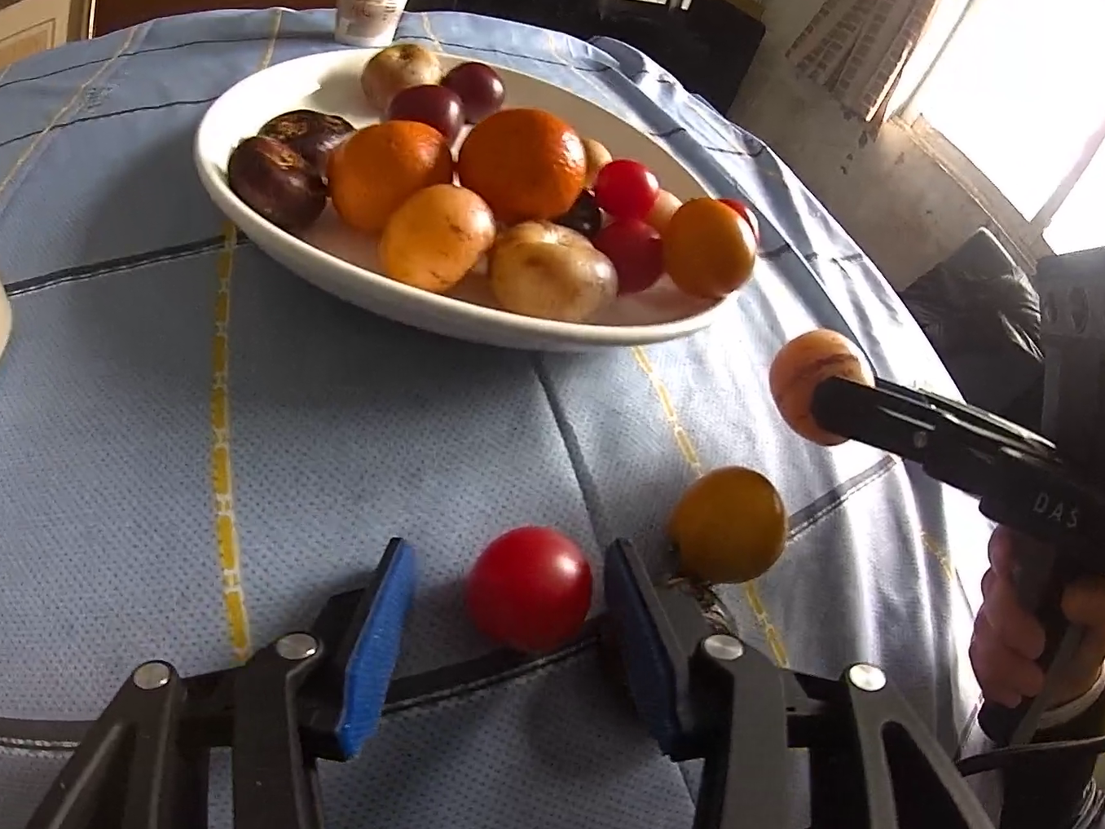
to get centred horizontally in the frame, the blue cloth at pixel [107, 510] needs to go right.
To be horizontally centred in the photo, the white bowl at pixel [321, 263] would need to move right.
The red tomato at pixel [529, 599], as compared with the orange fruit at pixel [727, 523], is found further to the left in the image.
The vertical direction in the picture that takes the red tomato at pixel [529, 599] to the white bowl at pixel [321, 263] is up.
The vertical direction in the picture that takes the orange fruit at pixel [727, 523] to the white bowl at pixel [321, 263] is up.
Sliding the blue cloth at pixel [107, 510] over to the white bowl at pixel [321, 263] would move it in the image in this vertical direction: up.
